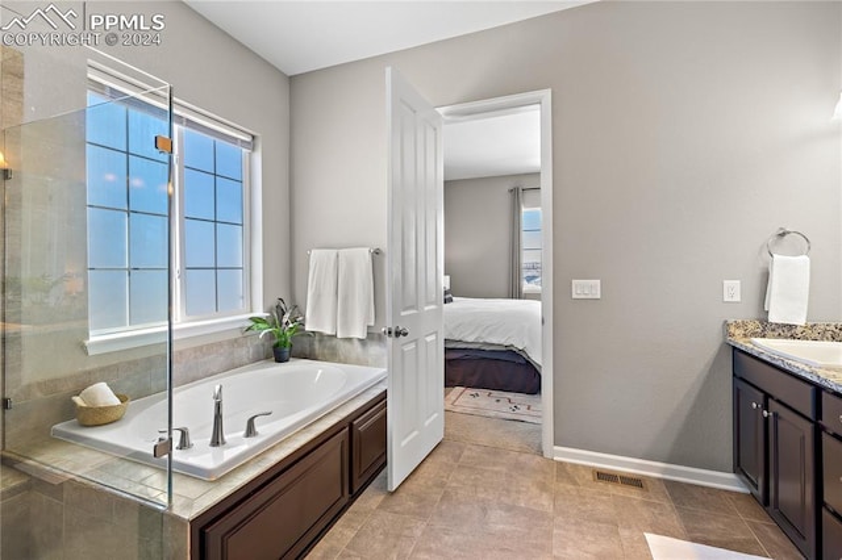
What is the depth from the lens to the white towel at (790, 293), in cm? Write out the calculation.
Edges: (790, 255), (784, 324)
Actual size across the view ~ 34.8 cm
Size in pixels = sqrt((790 - 784)**2 + (324 - 255)**2) = 69 px
Focal length ~ 380 px
Depth = focal length * actual size / size in pixels = 380 * 34.8 / 69 = 191.7 cm
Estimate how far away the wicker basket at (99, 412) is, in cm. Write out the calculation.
Edges: (75, 414), (128, 405)
Actual size across the view ~ 21.8 cm
Size in pixels = sqrt((128 - 75)**2 + (414 - 405)**2) = 54 px
Depth = focal length * actual size / size in pixels = 380 * 21.8 / 54 = 153.4 cm
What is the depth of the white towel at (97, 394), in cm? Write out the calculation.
Edges: (78, 396), (115, 393)
Actual size across the view ~ 15.0 cm
Size in pixels = sqrt((115 - 78)**2 + (396 - 393)**2) = 37 px
Depth = focal length * actual size / size in pixels = 380 * 15.0 / 37 = 154.1 cm
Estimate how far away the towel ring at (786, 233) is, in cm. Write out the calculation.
Edges: (766, 245), (811, 242)
Actual size across the view ~ 23.7 cm
Size in pixels = sqrt((811 - 766)**2 + (245 - 242)**2) = 45 px
Depth = focal length * actual size / size in pixels = 380 * 23.7 / 45 = 200.1 cm
